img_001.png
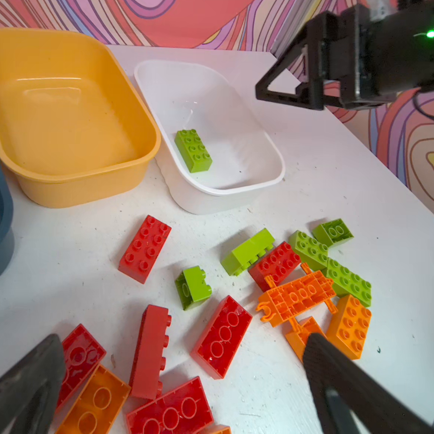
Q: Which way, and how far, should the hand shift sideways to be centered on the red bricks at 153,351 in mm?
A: left by 23 mm
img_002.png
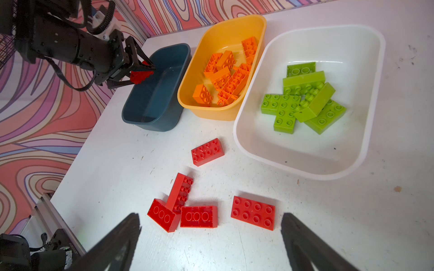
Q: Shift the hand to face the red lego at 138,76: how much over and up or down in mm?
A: left by 171 mm; up by 38 mm
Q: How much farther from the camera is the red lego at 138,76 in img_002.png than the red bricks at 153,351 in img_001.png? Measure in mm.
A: 179 mm
